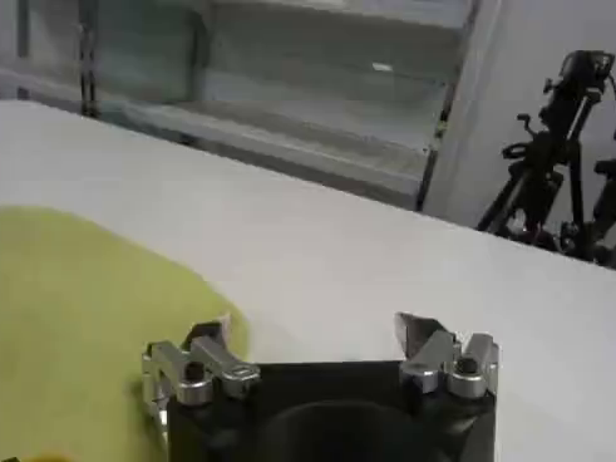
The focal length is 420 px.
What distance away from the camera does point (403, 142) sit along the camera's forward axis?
1.309 metres

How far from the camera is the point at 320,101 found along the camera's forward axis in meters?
1.375

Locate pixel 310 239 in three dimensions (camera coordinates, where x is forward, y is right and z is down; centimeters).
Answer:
(40.5, 0.2, 0.8)

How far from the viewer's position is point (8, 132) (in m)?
0.580

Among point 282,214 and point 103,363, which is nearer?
point 103,363

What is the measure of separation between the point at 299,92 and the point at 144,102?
1.639 ft

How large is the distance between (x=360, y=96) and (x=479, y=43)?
38.0 cm

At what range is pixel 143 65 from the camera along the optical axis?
50.72 inches

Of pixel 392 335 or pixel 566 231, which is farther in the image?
pixel 566 231

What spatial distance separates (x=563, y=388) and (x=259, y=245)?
251mm

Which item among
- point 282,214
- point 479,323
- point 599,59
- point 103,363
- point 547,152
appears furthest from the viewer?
point 547,152

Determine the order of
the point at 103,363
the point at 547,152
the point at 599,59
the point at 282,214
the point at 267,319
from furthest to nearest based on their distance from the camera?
the point at 547,152, the point at 599,59, the point at 282,214, the point at 267,319, the point at 103,363

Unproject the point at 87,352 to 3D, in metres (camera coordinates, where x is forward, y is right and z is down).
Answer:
(0.216, -0.117, 0.064)

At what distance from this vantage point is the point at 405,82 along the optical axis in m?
1.257

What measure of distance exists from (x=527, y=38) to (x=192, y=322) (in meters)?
1.400

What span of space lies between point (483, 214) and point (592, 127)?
0.395 metres

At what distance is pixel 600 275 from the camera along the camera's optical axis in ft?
1.451

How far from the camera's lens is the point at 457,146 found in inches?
53.82

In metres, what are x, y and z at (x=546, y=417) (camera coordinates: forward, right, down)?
(0.230, 0.134, 0.105)

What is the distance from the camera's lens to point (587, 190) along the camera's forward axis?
121.6 cm

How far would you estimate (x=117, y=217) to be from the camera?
378 millimetres

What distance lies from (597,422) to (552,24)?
53.36 inches

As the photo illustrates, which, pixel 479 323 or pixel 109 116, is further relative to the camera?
pixel 109 116
